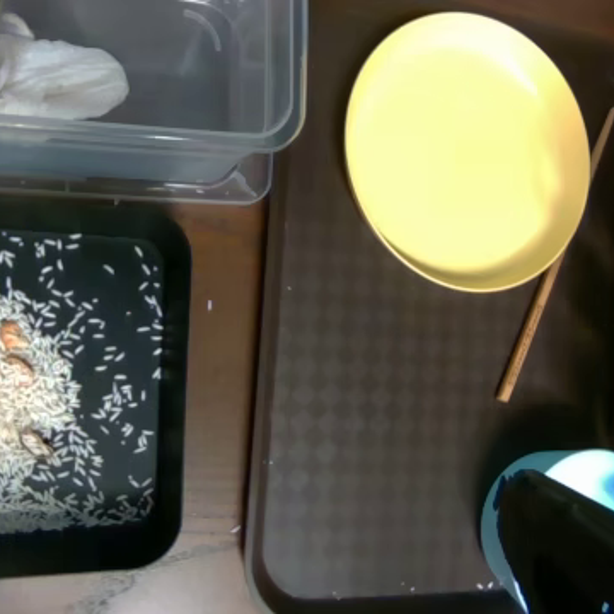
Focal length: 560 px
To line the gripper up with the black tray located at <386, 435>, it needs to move 95 millimeters right.
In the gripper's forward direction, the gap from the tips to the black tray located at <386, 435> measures 217 millimeters.
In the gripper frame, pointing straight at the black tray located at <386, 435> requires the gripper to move down.
